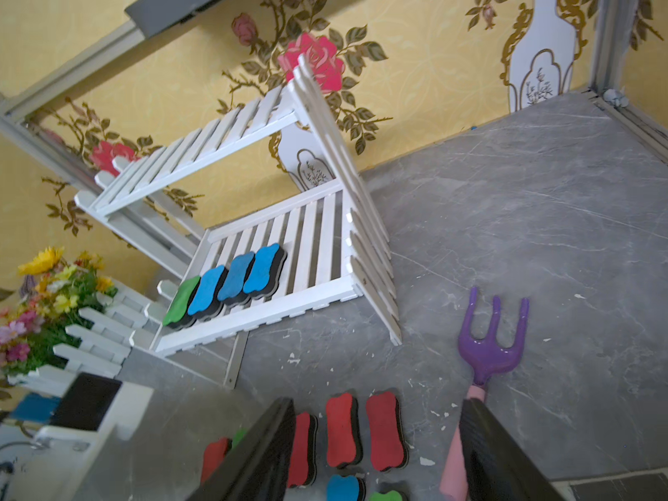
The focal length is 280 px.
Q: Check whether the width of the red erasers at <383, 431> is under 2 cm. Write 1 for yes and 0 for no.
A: 0
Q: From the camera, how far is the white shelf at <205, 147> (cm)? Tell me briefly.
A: Measured from the camera, the white shelf at <205, 147> is 30.5 cm away.
